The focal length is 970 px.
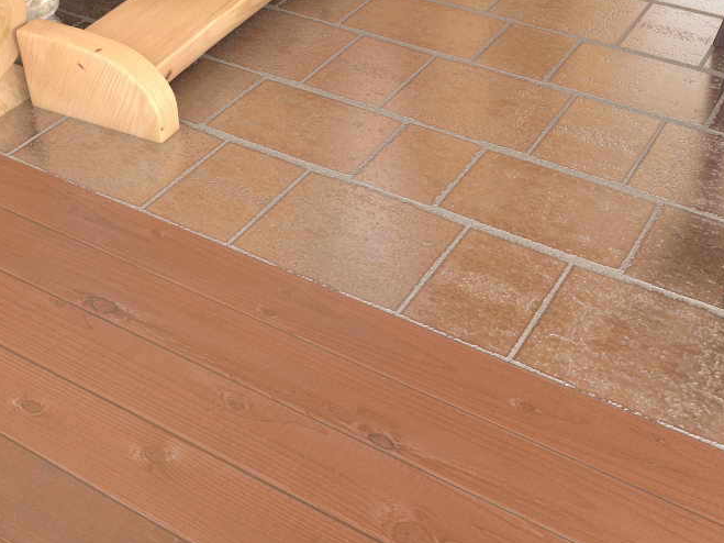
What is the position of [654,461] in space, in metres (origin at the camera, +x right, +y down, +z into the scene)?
(0.62, 0.40, 2.08)

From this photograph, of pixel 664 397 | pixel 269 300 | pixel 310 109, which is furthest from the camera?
pixel 310 109

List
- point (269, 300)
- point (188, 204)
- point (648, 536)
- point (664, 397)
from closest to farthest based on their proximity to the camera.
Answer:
point (648, 536)
point (664, 397)
point (269, 300)
point (188, 204)

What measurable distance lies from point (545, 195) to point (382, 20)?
1.18 meters

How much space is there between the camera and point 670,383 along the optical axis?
225cm

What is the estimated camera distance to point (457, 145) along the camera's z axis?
2.98 meters

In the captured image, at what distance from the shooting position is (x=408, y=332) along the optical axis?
7.75ft

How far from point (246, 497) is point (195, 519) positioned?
0.11 metres

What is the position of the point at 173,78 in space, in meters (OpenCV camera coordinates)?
(-0.61, -0.62, 3.11)

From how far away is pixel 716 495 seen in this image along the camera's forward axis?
2.02m

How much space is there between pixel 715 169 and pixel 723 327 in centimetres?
69

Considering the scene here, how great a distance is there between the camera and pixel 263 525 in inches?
76.6

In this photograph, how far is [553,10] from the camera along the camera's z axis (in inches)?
145

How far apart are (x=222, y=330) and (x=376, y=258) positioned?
1.52 ft

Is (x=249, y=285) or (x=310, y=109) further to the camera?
(x=310, y=109)

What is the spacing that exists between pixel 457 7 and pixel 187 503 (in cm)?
239

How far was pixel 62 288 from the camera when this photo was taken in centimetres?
246

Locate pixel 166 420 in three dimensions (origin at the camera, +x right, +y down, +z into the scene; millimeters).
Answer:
(-429, 326, 2144)

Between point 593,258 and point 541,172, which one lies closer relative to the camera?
point 593,258

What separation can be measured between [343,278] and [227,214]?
0.42 meters

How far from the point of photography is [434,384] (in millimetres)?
2237

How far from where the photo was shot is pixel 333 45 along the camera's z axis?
346 centimetres

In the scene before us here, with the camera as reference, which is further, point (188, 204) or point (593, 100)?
point (593, 100)
